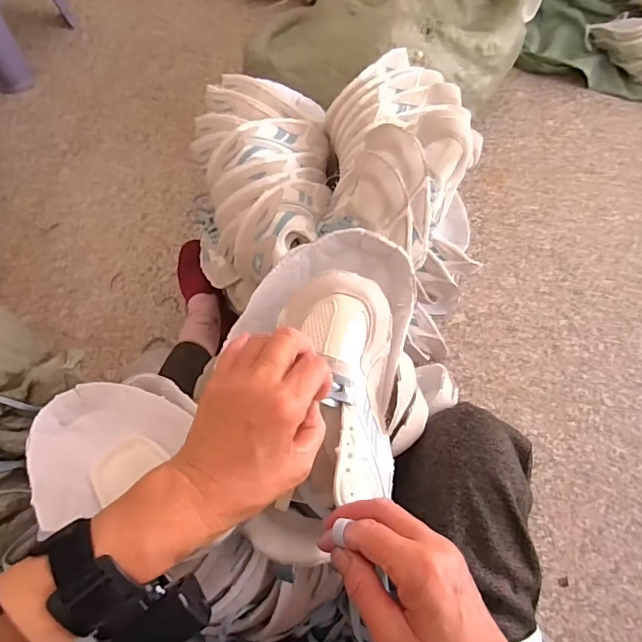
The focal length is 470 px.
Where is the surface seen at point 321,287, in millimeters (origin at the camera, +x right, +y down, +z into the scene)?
(2, -27, 397)

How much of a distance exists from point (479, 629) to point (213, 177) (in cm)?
65.5

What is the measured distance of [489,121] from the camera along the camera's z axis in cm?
126.7

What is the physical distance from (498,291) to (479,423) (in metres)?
0.66

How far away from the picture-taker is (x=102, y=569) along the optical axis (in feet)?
0.81

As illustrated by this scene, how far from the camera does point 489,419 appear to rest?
1.360 ft

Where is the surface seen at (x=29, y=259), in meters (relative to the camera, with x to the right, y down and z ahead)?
(-0.603, -0.124, 1.050)

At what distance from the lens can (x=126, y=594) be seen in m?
0.25

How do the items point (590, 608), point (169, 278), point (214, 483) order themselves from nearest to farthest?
1. point (214, 483)
2. point (590, 608)
3. point (169, 278)

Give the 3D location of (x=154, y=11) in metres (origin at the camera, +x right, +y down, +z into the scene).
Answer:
(-0.452, -0.847, 1.410)

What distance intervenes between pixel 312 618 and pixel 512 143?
3.931ft

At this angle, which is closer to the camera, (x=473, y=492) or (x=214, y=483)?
(x=214, y=483)

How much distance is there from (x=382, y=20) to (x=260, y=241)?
1.936 ft

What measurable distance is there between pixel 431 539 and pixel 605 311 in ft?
2.96

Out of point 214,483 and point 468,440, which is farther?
point 468,440

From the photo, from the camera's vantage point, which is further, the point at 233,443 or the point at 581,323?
the point at 581,323

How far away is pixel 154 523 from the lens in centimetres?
26.6

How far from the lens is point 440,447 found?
0.40 metres

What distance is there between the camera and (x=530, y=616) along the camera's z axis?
35.2 cm

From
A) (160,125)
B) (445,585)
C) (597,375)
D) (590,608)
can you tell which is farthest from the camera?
(160,125)

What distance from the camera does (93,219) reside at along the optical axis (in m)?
1.09

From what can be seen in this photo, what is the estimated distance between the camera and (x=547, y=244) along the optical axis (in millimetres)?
1066

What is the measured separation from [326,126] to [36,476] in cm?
63.5
